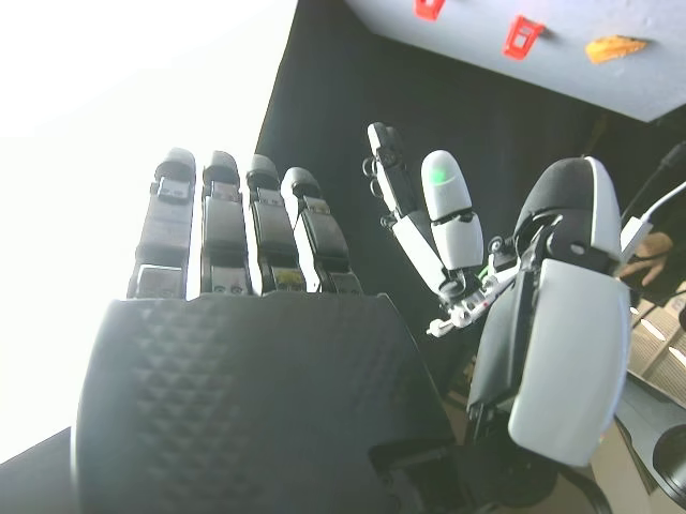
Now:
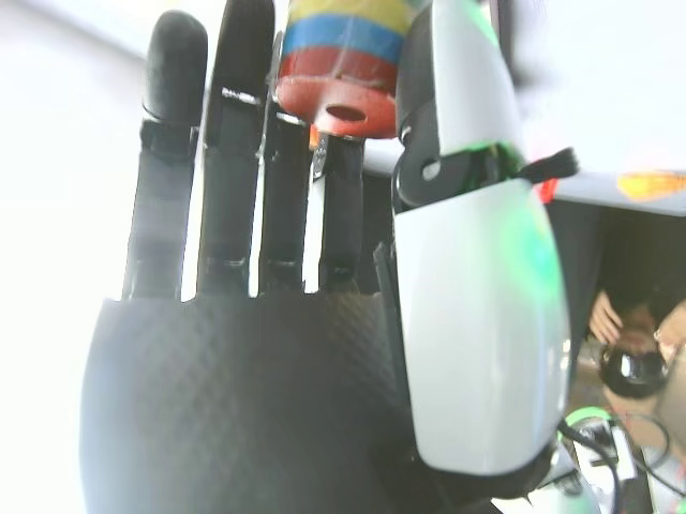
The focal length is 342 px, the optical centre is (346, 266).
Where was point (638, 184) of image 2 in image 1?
[598, 46]
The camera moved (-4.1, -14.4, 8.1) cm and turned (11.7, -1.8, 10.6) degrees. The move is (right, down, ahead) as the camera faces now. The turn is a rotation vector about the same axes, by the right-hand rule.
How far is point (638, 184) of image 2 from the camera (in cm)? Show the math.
In image 1: (598, 46)
Lens distortion: too large to triangulate
Depth by eye ≈ 34.2 cm
